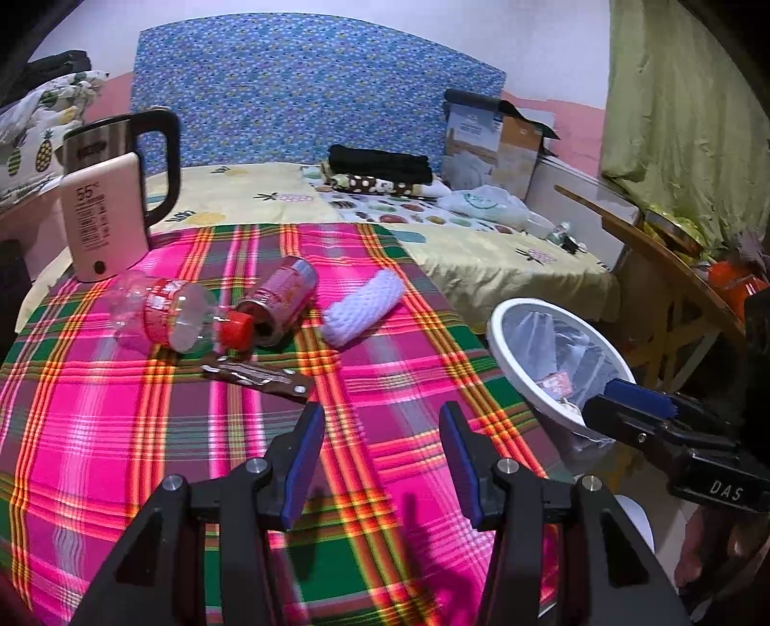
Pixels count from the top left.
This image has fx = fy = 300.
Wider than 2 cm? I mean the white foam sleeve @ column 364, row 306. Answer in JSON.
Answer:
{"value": true}
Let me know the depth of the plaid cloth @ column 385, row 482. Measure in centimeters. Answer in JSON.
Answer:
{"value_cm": 17.3}
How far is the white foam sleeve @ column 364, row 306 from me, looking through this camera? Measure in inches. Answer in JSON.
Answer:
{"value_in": 10.6}
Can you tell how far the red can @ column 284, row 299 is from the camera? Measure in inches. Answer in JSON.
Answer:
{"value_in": 9.3}
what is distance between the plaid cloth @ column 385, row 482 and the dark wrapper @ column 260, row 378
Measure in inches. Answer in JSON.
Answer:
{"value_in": 4.7}
